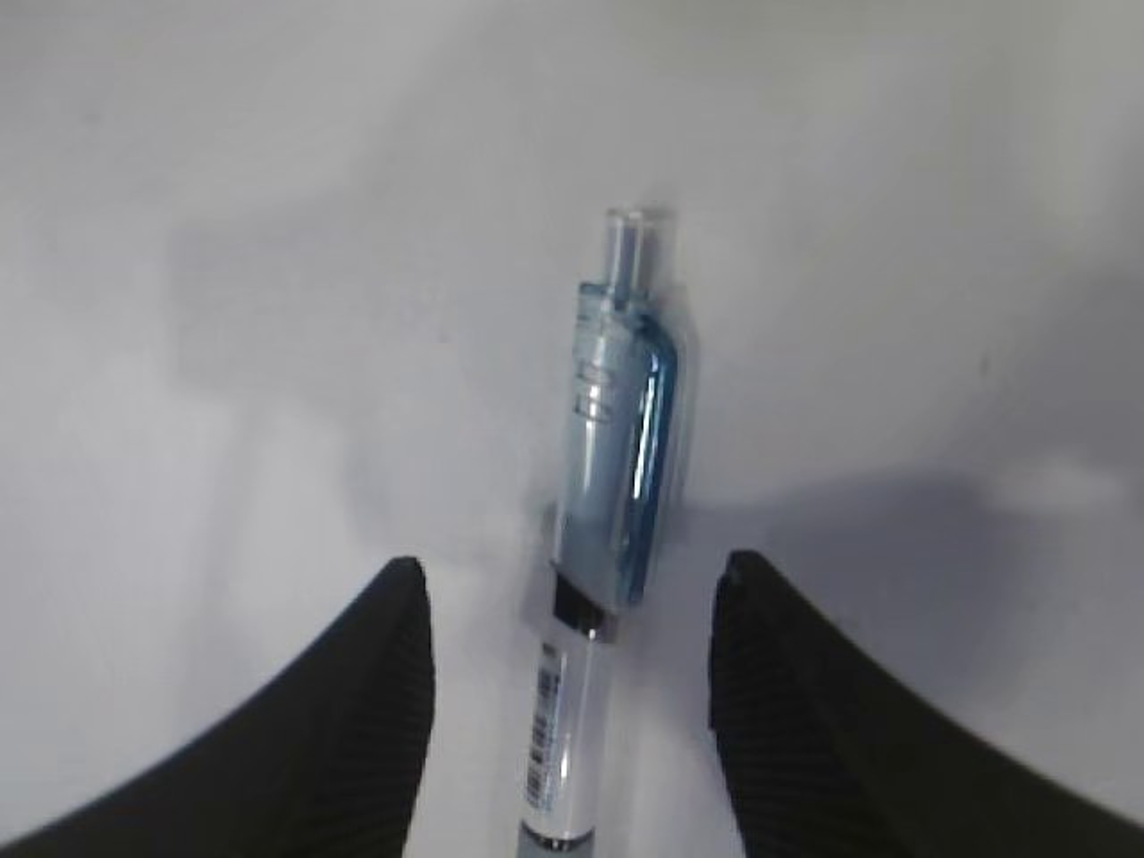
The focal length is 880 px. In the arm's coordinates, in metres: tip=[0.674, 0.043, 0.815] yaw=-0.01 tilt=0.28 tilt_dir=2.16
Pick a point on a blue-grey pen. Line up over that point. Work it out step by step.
Blue-grey pen: pixel (626, 365)
Going straight down, the gripper lands at: (575, 554)
Offset right in the image ≈ 0.007 m
Offset up in the image ≈ 0.028 m
Image right, in the arm's axes = (cos(yaw), sin(yaw)) = (cos(-0.01), sin(-0.01)) = (1.000, -0.010)
Image up, in the arm's axes = (-sin(yaw), cos(yaw)) = (0.010, 1.000)
Move = offset right × image right + offset up × image up = 0.007 × (1.000, -0.010) + 0.028 × (0.010, 1.000) = (0.007, 0.028) m
Goal = tip + move = (0.674, 0.043) + (0.007, 0.028) = (0.681, 0.071) m
Distance to move = √(0.007² + 0.028²) = 0.029 m
Lined up before moving (within 0.02 m)? 0.029 ≥ 0.02, so no
